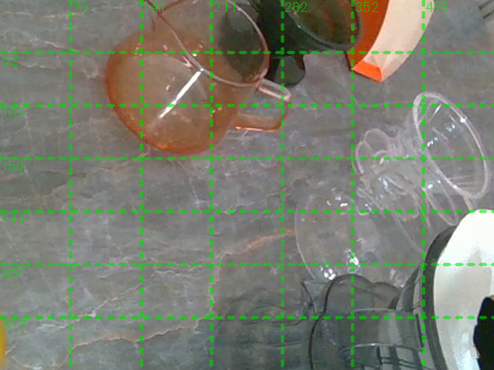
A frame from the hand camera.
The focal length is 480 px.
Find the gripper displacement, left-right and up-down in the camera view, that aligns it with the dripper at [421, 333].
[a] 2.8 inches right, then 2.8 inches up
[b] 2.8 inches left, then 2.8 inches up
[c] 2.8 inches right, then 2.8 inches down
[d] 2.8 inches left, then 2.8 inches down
[c] 2.8 inches right, then 2.8 inches down
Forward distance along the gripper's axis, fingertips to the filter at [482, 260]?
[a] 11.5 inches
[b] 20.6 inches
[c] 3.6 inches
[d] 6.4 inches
[c] 3.6 inches
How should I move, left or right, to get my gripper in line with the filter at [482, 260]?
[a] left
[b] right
[b] right
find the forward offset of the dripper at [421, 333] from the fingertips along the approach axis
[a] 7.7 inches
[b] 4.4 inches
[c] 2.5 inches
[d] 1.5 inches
[c] 2.5 inches
